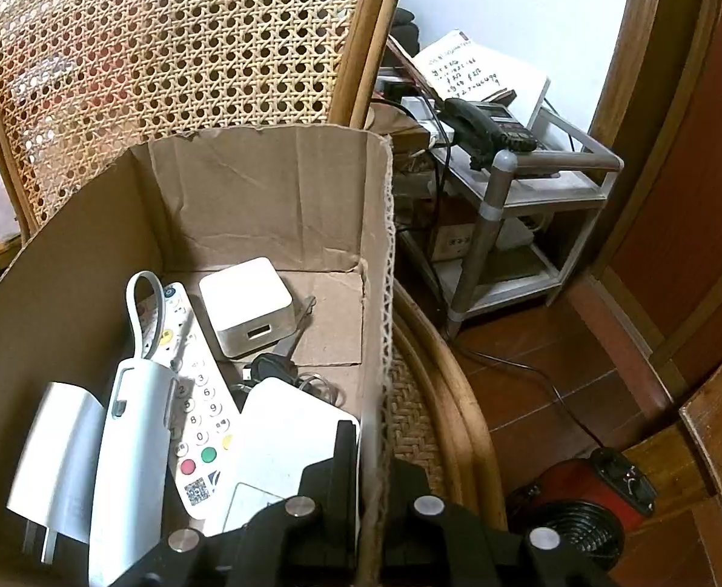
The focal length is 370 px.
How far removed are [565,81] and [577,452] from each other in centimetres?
80.1

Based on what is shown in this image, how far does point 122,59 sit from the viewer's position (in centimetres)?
20.6

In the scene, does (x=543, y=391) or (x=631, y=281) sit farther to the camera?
(x=631, y=281)

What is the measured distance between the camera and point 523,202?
534mm

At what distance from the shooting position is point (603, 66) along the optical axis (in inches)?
21.40

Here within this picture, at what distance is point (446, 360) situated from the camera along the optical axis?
21.5cm

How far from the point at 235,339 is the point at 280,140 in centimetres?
11.2

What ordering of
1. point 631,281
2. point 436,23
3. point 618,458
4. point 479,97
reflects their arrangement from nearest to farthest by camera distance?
point 618,458, point 479,97, point 631,281, point 436,23

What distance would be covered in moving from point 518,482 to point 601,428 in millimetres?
253

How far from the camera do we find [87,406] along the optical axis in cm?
12.3

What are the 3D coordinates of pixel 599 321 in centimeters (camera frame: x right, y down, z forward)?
(63.3, 5.7, 84.5)

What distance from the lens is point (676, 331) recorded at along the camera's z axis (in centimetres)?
66.6

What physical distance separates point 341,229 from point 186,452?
0.154 meters

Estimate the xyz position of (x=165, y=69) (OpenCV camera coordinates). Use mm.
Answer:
(-148, -178, 221)

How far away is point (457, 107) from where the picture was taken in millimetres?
612

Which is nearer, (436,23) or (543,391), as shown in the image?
(543,391)

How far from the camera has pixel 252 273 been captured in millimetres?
213

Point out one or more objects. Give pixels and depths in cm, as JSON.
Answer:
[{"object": "remote control", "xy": [199, 407], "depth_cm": 15.8}, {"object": "white charger cube", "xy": [248, 305], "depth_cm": 19.5}, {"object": "red fan heater", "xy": [587, 510], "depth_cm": 37.0}, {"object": "cardboard box", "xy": [266, 189], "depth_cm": 21.3}, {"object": "white adaptor", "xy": [54, 462], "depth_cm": 9.8}, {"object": "white flat box", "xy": [278, 450], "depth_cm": 13.3}]
